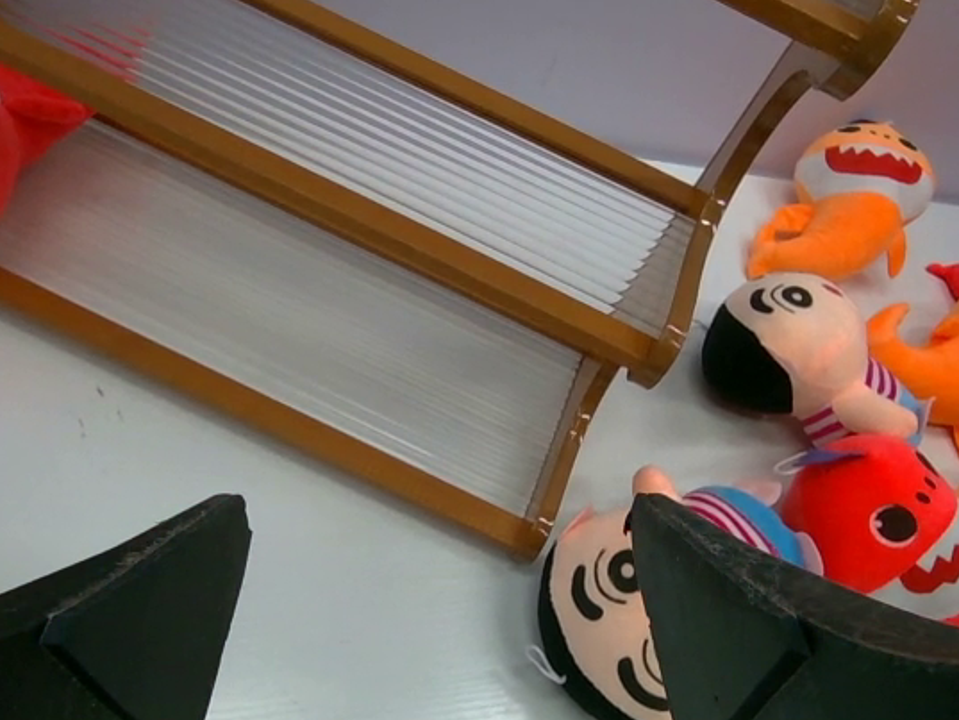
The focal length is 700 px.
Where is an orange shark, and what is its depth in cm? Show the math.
Pixel: (863, 177)
Endpoints: (797, 191), (905, 238)
Size in the image = √((905 − 797)² + (238 − 191)²) = 118 px
Physical size ≈ 10.5 cm
Distance = focal length × physical size / size in the image = 700 × 10.5 / 118 = 62.3 cm
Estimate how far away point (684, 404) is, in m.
0.523
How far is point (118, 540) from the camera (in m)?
0.364
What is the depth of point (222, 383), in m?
0.407
